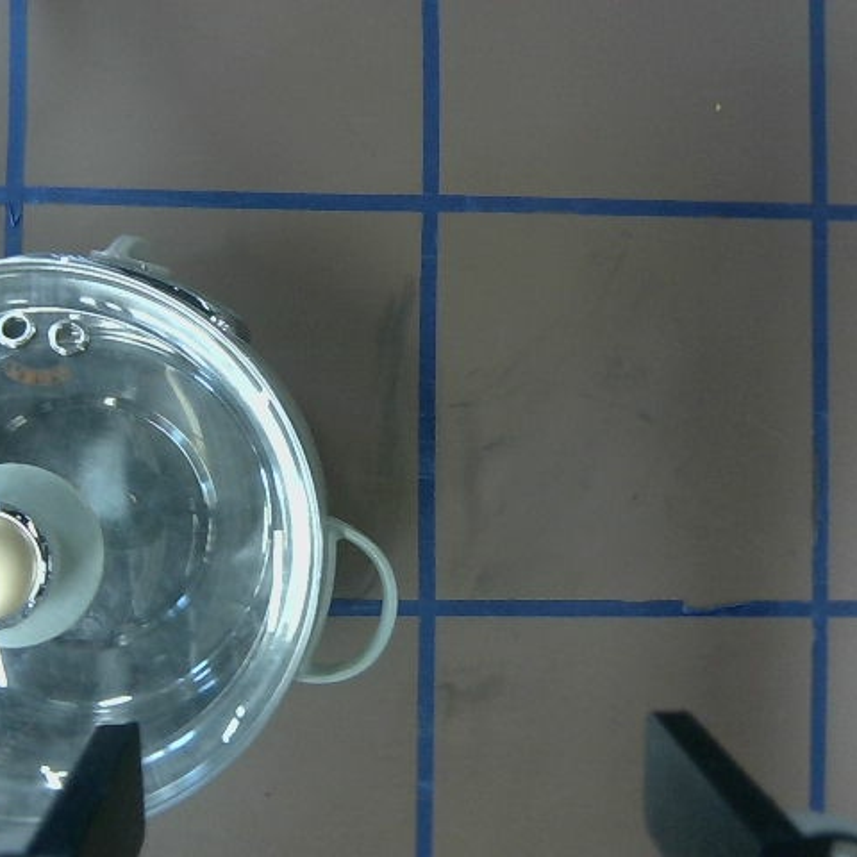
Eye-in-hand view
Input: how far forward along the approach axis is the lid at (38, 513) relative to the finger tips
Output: 5.5 inches from the fingertips.
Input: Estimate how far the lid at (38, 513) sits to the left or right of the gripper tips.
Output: 4.6 inches left, approximately.
